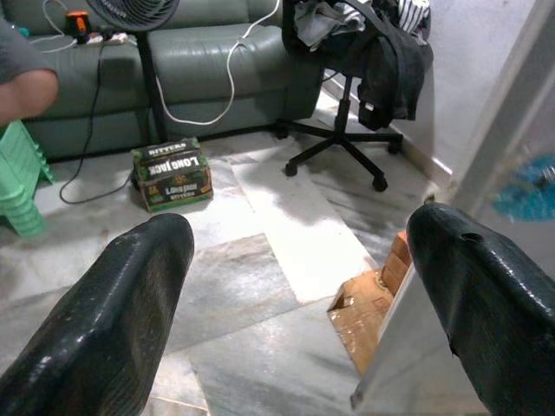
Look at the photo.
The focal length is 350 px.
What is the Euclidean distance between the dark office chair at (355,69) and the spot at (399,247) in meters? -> 0.559 m
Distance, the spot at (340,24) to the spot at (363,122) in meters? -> 0.294 m
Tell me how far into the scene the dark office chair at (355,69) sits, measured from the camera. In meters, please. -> 1.083 m
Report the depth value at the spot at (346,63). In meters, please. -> 1.084 m
